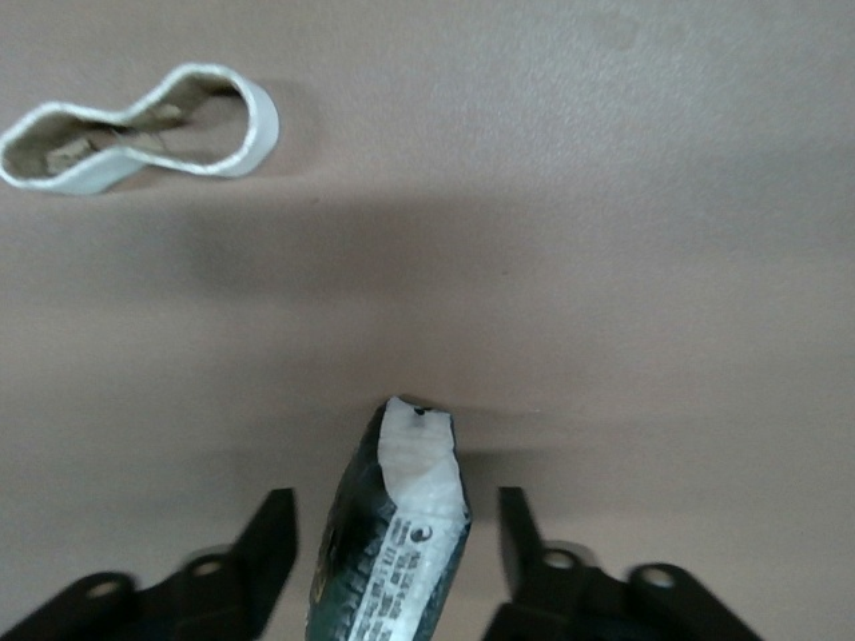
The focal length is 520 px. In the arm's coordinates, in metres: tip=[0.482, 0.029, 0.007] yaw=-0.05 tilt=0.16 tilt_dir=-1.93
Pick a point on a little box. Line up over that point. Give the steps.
Little box: at (388, 554)
Spot straight below the gripper: (396, 510)
Offset right in the image ≈ 0.002 m
Offset up in the image ≈ 0.018 m, after correcting for the viewing angle (in raw pixels, the point is below the landing spot)
Image right, in the arm's axes = (cos(yaw), sin(yaw)) = (cos(-0.05), sin(-0.05)) = (0.999, -0.050)
Image up, in the arm's axes = (-sin(yaw), cos(yaw)) = (0.050, 0.999)
Move = offset right * image right + offset up * image up = 0.002 * (0.999, -0.050) + 0.018 * (0.050, 0.999) = (0.003, 0.018) m
Target = tip + move = (0.482, 0.029) + (0.003, 0.018) = (0.485, 0.047) m
Length of the move = sqrt(0.003^2 + 0.018^2) = 0.018 m
Lined up to begin with (within 0.02 m)? 0.018 < 0.02, so yes
